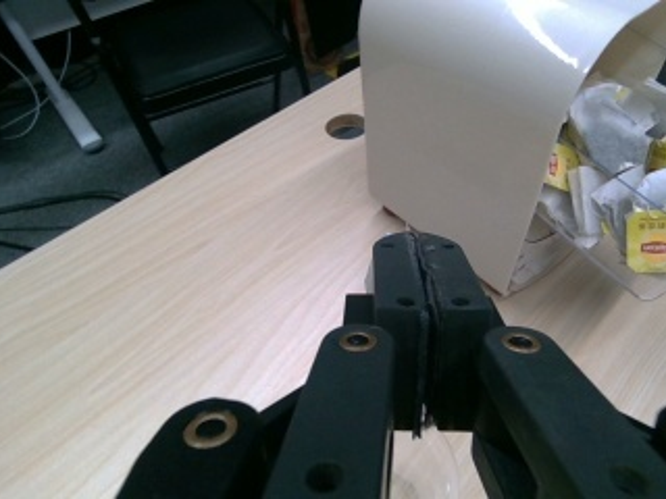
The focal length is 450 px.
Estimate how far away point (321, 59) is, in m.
1.678
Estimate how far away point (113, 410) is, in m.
0.318
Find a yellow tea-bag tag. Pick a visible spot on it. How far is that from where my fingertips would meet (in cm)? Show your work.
Where the fingertips would meet: at (413, 279), depth ~ 11.4 cm
Yellow tea-bag tag: at (658, 240), depth ~ 23.7 cm
Forward = object depth - fingertip depth = 23.7 - 11.4 = 12.3 cm
Right of the fingertips ~ 14.0 cm
Down from the fingertips ~ -1.3 cm
Straight-line distance = sqrt(forward**2 + right**2 + down**2) = sqrt(12.3**2 + 14.0**2 + (-1.3)**2) = 18.7 cm
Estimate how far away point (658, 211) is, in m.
0.235
